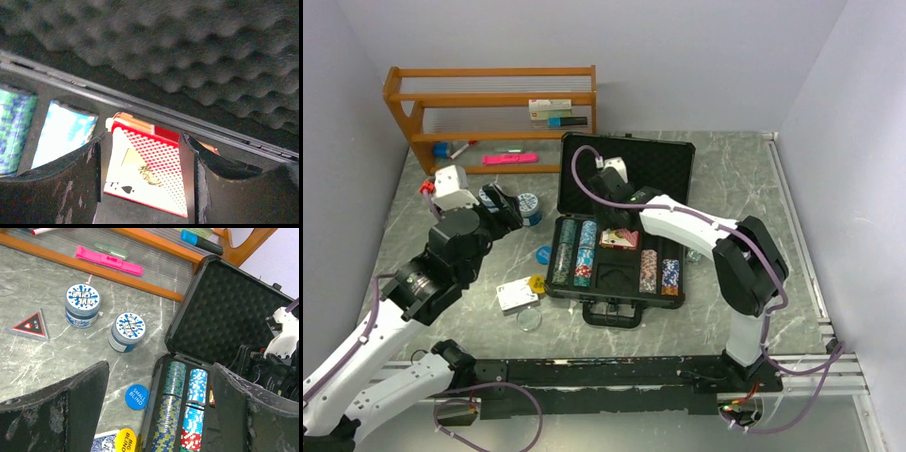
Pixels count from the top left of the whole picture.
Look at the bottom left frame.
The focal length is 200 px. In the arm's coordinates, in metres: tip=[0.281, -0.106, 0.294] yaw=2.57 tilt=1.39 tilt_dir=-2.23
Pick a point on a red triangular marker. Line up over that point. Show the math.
Red triangular marker: pixel (29, 325)
Spot straight below the gripper: (99, 413)
Offset right in the picture ≈ -0.153 m
Offset up in the picture ≈ 0.148 m
Picture right, in the arm's axes = (cos(yaw), sin(yaw)) = (cos(2.57), sin(2.57)) = (-0.841, 0.541)
Picture up, in the arm's axes = (-sin(yaw), cos(yaw)) = (-0.541, -0.841)
Move = offset right × picture right + offset up × picture up = -0.153 × (-0.841, 0.541) + 0.148 × (-0.541, -0.841) = (0.049, -0.207) m
Goal = tip + move = (0.281, -0.106) + (0.049, -0.207) = (0.330, -0.313) m
Length of the move = √(0.049² + (-0.207)²) = 0.213 m
Already lined up (within 0.02 m)? 0.213 ≥ 0.02, so no
